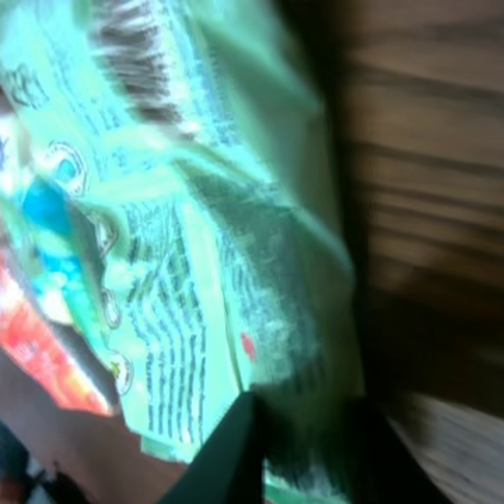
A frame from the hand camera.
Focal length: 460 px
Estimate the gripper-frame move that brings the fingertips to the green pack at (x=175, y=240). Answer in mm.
29 millimeters to the left; 35 millimeters up; 12 millimeters forward.
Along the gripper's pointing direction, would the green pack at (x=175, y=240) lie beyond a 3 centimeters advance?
No.
